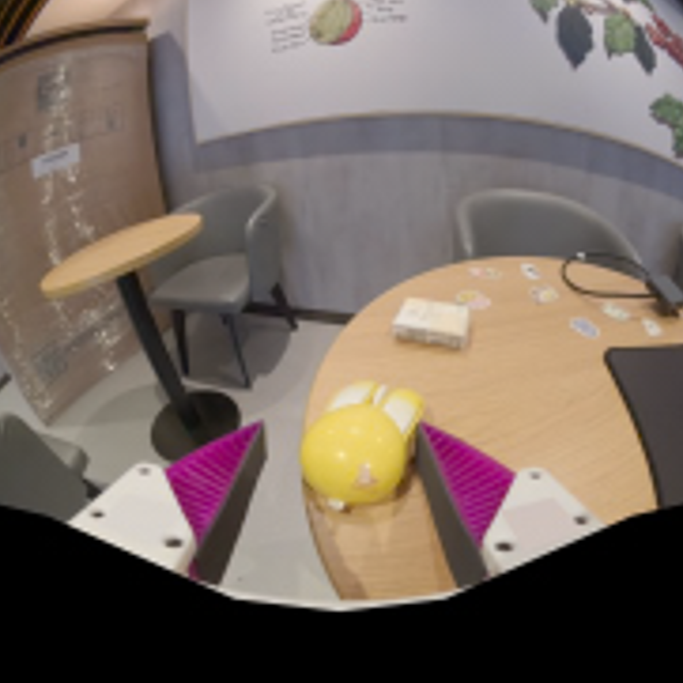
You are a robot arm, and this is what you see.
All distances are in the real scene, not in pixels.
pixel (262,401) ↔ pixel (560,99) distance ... 5.8ft
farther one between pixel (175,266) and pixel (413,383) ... pixel (175,266)
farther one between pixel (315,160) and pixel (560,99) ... pixel (315,160)
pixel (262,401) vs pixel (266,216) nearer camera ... pixel (266,216)
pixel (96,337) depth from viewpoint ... 4.7ft
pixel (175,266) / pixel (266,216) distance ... 2.0ft
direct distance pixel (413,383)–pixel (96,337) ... 6.0ft
